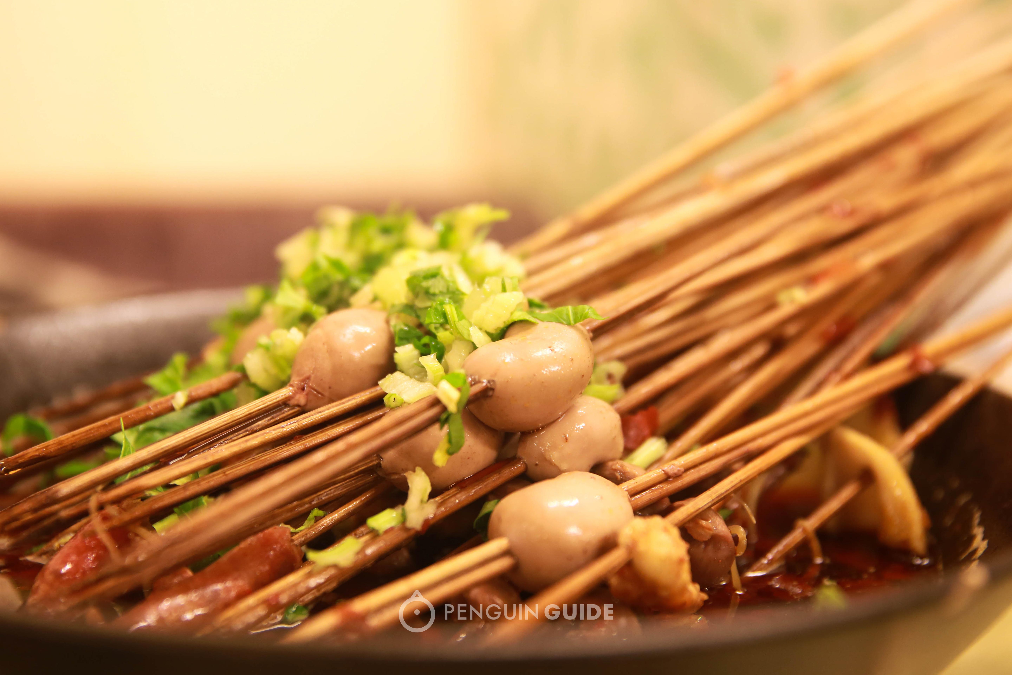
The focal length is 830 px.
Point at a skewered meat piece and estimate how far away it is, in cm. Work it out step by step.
Location: (217, 583)
Opposite edges: (130, 629), (294, 545)
Size in the image = √((294 - 130)² + (629 - 545)²) = 184 px
Real size ≈ 4.0 cm
Depth = focal length · real size / size in the image = 830 · 4.0 / 184 = 18.0 cm
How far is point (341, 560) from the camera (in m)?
0.180
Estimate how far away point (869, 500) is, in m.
0.246
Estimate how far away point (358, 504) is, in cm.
20.0
